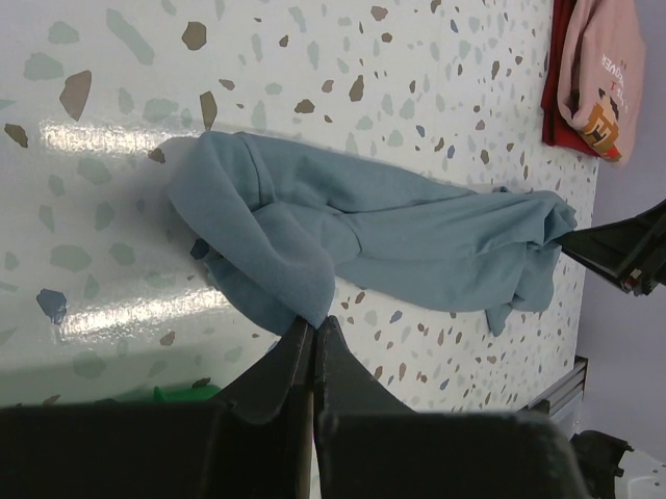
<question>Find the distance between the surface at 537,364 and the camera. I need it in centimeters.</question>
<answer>69.4 cm</answer>
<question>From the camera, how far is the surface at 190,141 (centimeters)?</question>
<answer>26.0 cm</answer>
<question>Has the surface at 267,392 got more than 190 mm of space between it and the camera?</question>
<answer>no</answer>
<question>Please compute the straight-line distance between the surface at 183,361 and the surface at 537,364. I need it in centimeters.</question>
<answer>62.2 cm</answer>
